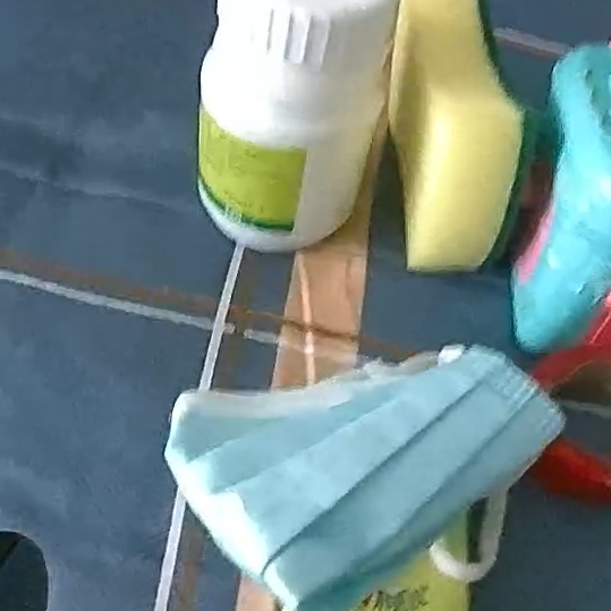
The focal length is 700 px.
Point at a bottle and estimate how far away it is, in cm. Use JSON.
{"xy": [307, 2], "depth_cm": 16.5}
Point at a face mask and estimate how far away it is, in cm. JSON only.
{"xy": [320, 489], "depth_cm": 14.7}
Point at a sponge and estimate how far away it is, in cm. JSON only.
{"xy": [458, 125], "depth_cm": 18.8}
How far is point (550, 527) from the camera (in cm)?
20.0
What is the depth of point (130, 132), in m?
0.264
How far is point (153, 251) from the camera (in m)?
0.236
